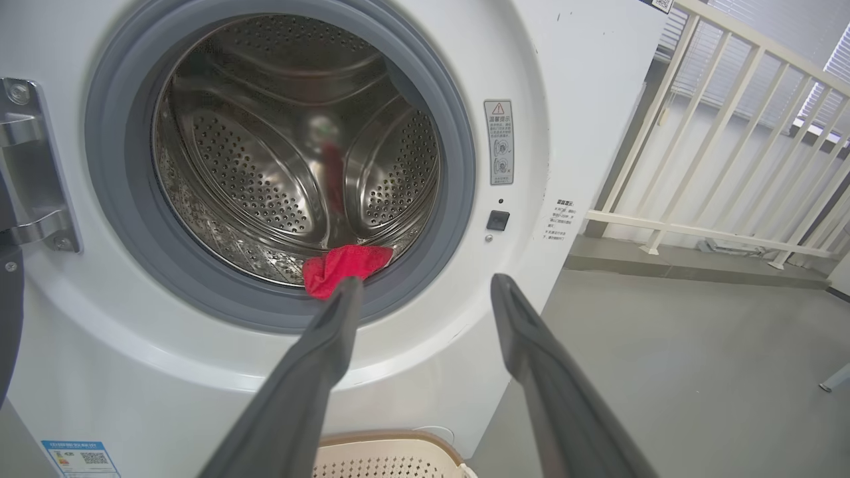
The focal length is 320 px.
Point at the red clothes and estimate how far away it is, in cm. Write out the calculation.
Position in the image: (345, 265)
Endpoints: (304, 286), (380, 246)
Size in the image = √((380 - 304)² + (286 - 246)²) = 86 px
Actual size ≈ 10.3 cm
Distance = focal length × actual size / size in the image = 320 × 10.3 / 86 = 38.3 cm
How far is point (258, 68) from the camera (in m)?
0.526
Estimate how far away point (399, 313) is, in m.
0.393
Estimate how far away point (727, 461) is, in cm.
71.0
